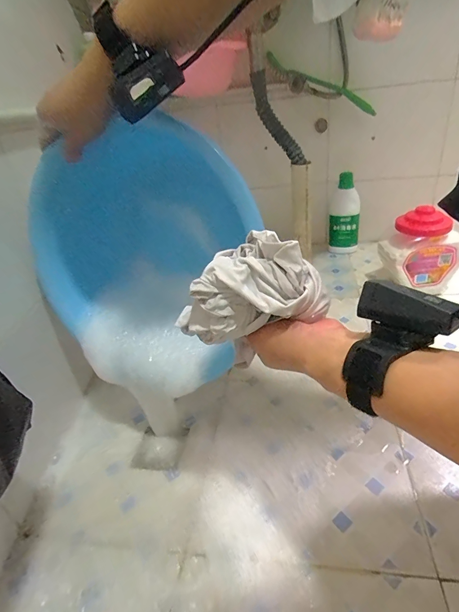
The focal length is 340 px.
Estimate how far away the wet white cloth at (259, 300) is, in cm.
33.3
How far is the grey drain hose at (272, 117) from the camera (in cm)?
78.9
